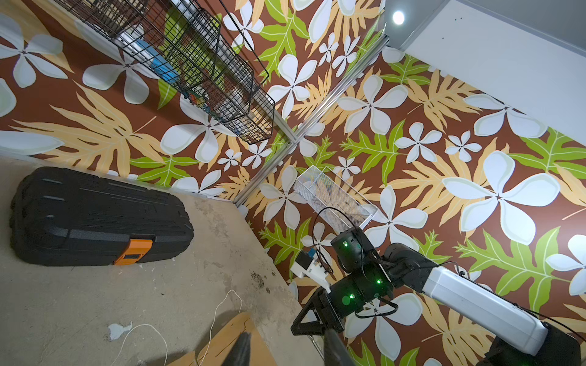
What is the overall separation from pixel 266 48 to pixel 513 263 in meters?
0.881

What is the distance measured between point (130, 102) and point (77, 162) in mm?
166

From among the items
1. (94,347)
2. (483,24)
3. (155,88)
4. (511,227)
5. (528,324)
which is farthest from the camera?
(483,24)

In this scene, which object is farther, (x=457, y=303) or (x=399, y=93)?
(x=399, y=93)

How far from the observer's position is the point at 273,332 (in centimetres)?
51.3

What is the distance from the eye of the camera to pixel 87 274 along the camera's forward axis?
303 millimetres

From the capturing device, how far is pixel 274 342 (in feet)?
1.617

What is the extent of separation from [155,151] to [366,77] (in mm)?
819

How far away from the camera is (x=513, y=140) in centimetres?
62.8

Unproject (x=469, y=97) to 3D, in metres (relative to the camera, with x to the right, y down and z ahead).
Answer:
(0.607, -0.266, 0.700)

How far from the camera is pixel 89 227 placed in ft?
0.938

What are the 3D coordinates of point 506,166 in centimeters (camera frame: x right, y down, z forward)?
(65.1, -4.1, 62.1)

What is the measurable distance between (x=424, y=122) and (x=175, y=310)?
0.879 metres

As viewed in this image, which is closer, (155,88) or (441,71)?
(155,88)

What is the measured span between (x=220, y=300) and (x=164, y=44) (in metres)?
0.510

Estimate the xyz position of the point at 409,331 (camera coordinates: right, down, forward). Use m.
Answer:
(0.362, 0.434, 0.630)

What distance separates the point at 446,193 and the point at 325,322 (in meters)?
0.559

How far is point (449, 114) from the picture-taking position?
0.710 metres

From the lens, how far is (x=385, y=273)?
0.389m

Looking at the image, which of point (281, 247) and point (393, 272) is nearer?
point (393, 272)

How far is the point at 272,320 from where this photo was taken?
1.780 feet

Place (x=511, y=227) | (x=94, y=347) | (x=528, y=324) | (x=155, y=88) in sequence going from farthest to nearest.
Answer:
(x=511, y=227) → (x=155, y=88) → (x=528, y=324) → (x=94, y=347)

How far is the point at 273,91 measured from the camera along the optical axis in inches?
26.09
